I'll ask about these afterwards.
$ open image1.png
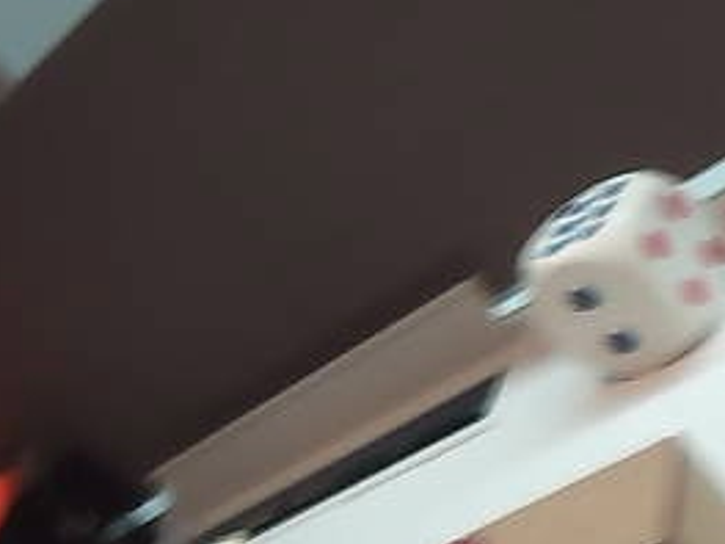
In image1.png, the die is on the right.
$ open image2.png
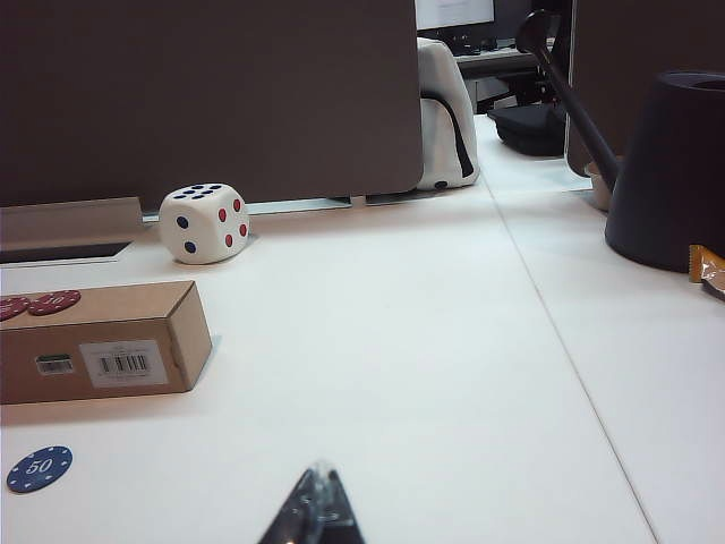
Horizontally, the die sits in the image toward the left.
